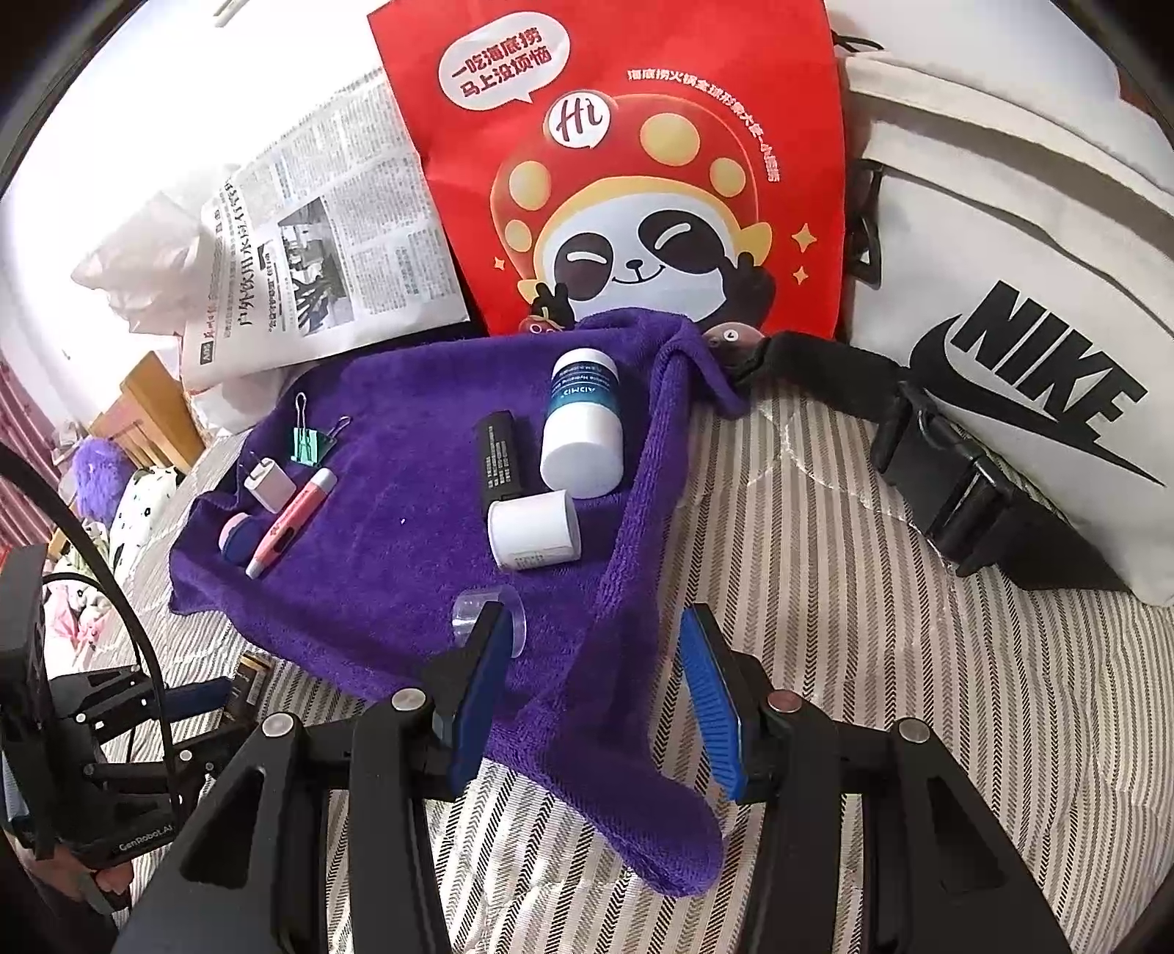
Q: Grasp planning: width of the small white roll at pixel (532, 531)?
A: Around 3.4 cm across.
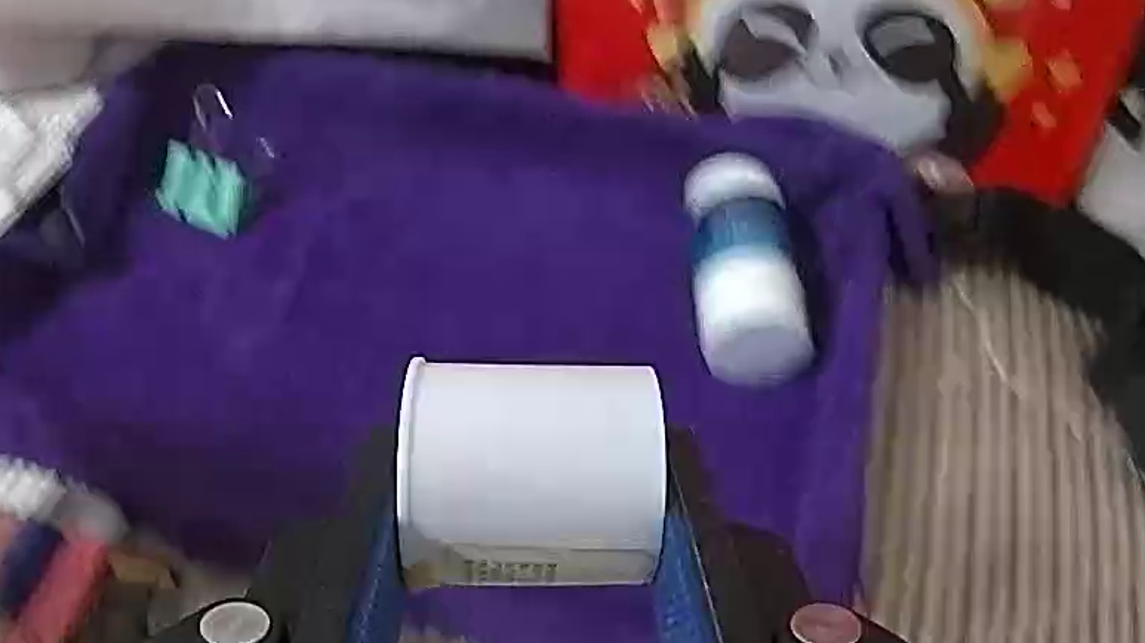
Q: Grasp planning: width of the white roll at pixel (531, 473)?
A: Around 3.0 cm across.
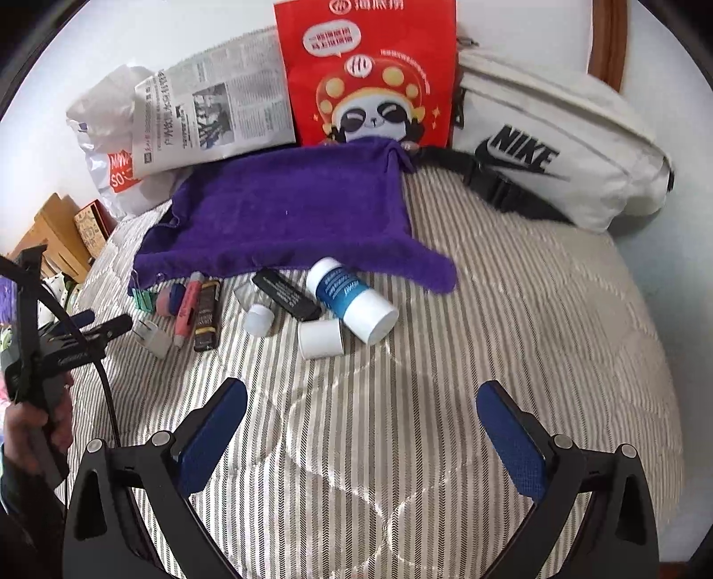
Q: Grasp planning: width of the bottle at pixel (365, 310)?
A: Around 3.2 cm across.
